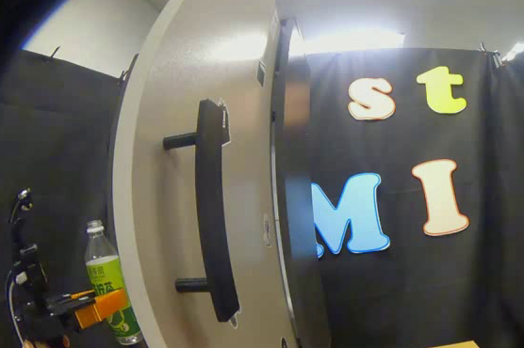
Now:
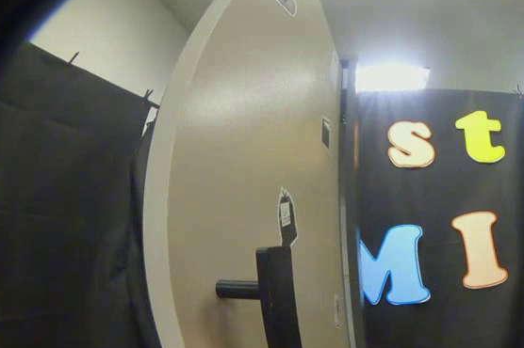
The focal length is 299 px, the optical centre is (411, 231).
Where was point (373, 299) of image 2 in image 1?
[334, 248]
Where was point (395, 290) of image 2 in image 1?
[355, 238]
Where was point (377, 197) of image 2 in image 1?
[336, 148]
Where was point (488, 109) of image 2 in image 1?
[450, 65]
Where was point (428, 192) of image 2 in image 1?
[388, 142]
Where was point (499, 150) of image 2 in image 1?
[461, 102]
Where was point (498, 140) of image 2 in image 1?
[459, 93]
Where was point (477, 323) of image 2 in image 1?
[439, 271]
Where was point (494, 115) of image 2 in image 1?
[456, 70]
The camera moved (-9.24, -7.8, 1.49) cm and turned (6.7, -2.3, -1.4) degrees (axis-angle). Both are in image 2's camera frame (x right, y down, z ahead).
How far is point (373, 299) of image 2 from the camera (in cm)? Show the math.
Match in image 1: (334, 248)
Lens distortion: too large to triangulate
Depth: about 92.0 cm
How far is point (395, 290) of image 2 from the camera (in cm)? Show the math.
Match in image 1: (355, 238)
Lens distortion: too large to triangulate
Depth: about 93.2 cm
